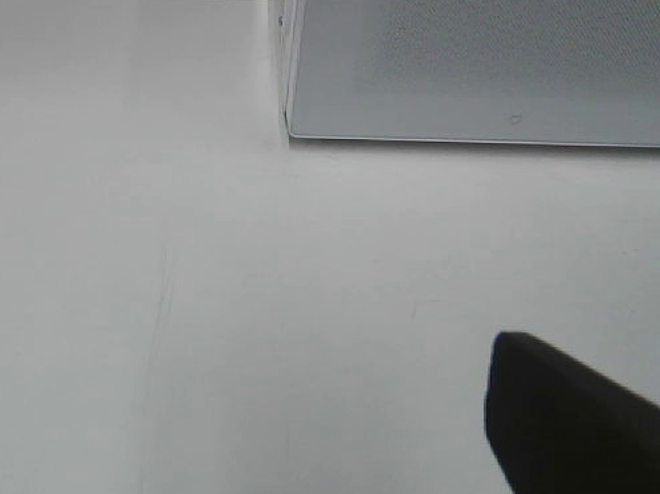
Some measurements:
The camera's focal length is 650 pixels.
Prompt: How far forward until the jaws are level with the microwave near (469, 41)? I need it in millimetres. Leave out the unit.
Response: 384

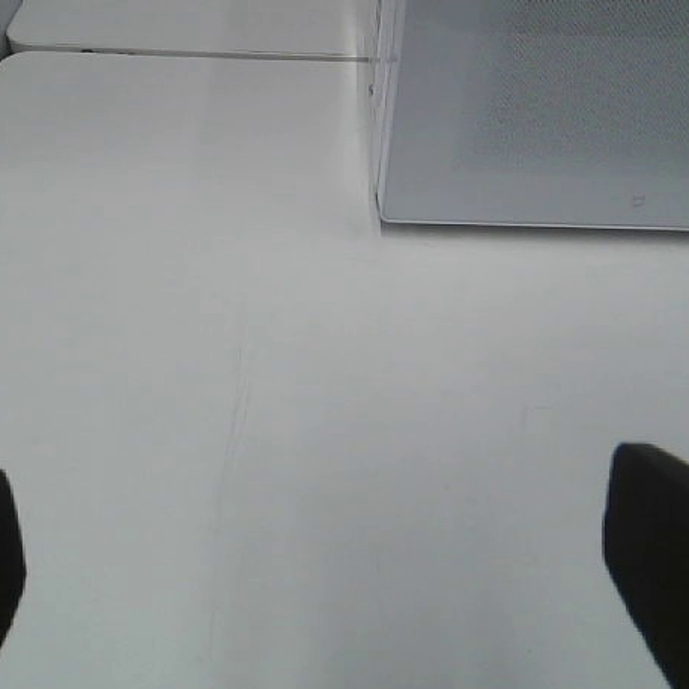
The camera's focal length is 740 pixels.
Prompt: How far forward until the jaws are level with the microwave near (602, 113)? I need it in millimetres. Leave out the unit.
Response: 384

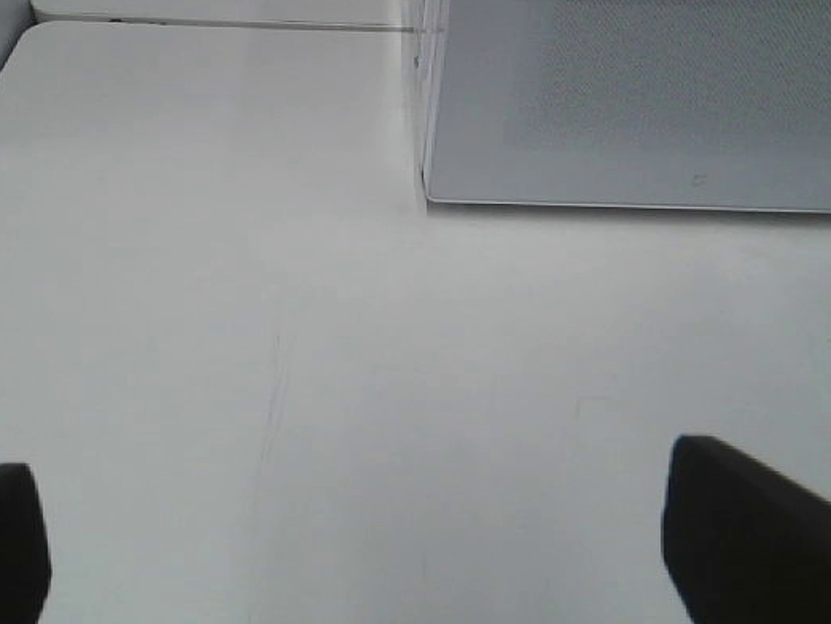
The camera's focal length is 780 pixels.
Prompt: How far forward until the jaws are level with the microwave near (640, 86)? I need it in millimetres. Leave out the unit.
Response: 384

